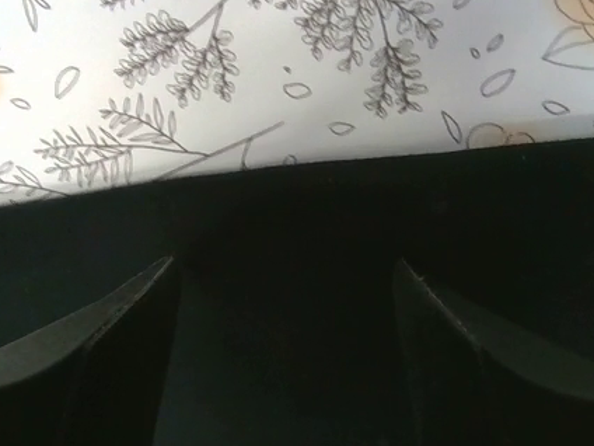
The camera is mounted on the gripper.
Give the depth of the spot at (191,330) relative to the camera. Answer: Roughly 17.1 centimetres from the viewpoint.
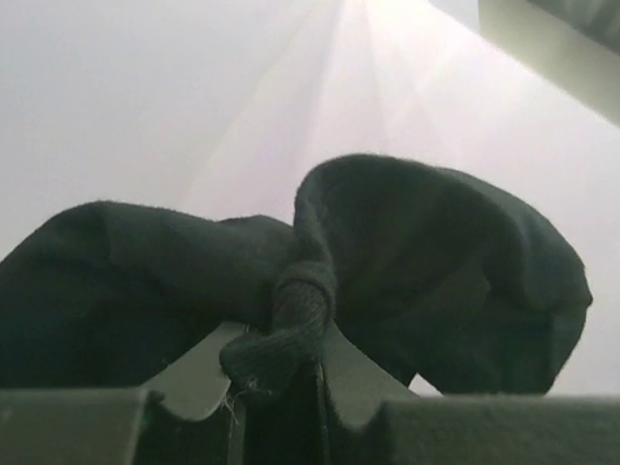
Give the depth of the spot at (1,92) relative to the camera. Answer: Roughly 55.2 centimetres from the viewpoint.
